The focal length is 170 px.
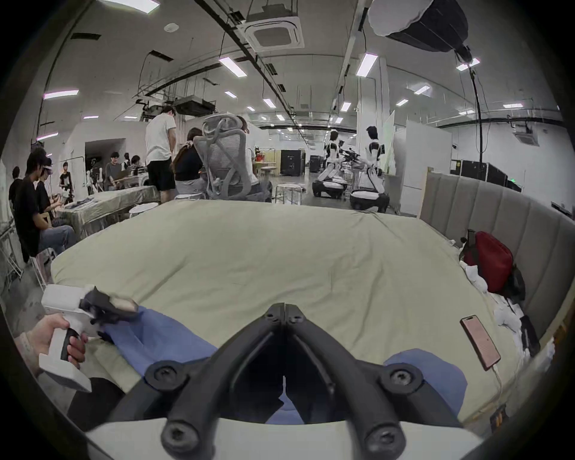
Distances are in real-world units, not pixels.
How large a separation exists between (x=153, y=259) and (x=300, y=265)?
18.95 inches

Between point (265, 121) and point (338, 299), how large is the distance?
8.37 metres

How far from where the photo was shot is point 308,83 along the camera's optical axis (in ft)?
17.33

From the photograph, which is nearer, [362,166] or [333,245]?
[333,245]

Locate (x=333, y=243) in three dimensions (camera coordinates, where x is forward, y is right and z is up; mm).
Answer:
(617, 169, -50)

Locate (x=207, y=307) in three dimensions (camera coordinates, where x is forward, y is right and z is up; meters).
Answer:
(0.311, -0.170, -0.163)

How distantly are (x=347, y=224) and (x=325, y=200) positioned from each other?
9.038 feet

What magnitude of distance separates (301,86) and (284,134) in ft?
7.78

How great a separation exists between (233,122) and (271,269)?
3.818 ft

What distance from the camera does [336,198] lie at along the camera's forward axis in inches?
143.66

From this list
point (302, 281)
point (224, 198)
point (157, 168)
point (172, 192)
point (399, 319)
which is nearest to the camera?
point (399, 319)

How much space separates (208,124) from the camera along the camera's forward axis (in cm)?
106.7

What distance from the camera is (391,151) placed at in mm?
2890

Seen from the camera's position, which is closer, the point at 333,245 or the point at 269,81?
the point at 333,245

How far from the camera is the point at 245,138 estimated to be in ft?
3.69

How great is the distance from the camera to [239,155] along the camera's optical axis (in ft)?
3.96

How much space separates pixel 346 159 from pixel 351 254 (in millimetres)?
3197

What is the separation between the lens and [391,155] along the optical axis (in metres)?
2.87

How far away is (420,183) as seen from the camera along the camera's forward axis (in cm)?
234.8

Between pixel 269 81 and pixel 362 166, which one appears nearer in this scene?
pixel 362 166

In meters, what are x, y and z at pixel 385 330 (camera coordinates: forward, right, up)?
(0.264, 0.193, -0.198)

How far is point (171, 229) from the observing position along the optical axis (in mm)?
684

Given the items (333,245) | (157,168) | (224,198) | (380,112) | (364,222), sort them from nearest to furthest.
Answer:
(333,245)
(364,222)
(224,198)
(157,168)
(380,112)
